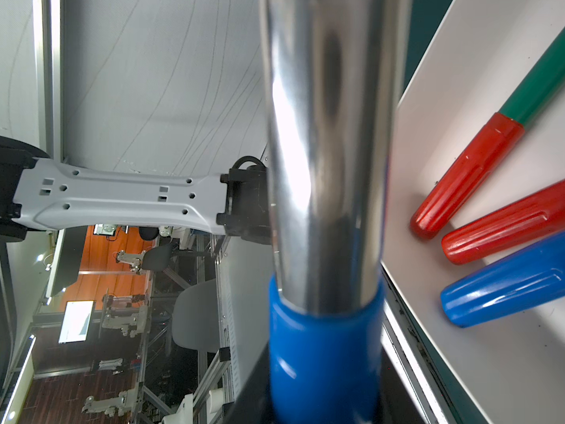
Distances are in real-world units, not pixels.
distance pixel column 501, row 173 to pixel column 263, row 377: 220 mm
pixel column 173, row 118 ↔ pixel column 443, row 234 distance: 526 mm
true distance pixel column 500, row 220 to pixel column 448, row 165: 66 mm
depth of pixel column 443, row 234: 223 mm
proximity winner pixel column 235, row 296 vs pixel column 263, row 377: pixel column 263, row 377
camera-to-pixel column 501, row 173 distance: 187 mm
